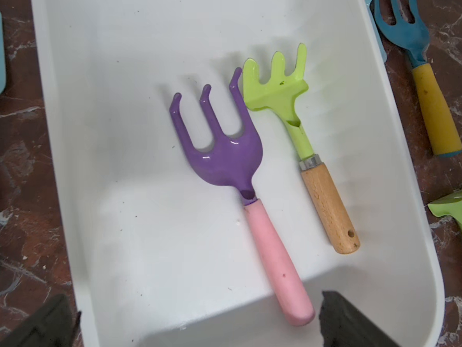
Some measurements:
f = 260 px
Follow the gripper's pointing line: does it get within 50 millimeters of the wooden handle at 319,184? Write 1 for yes and 0 for no.
0
I need to know whether the pink handle at 283,277 is less than 230 millimeters from the hand's fingertips. Write 1 for yes and 0 for no.
1
Advance the TCP 59 millimeters along its approach direction: would it remain short of the wooden handle at 319,184? Write 1 for yes and 0 for no.
1
